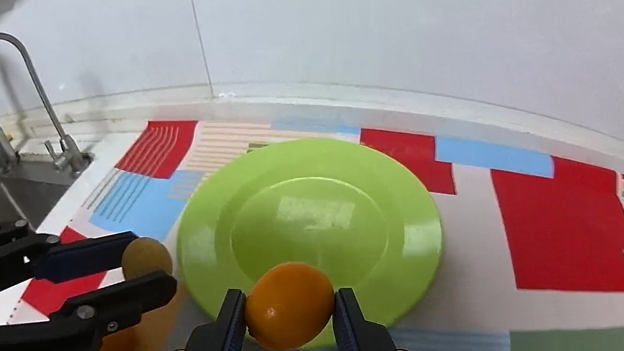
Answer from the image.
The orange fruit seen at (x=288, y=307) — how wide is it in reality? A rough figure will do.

I'd put it at 3 cm.

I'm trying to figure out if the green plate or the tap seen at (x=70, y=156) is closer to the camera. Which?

The green plate, I think.

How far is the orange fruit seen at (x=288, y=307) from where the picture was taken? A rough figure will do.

I'd estimate 10 cm.

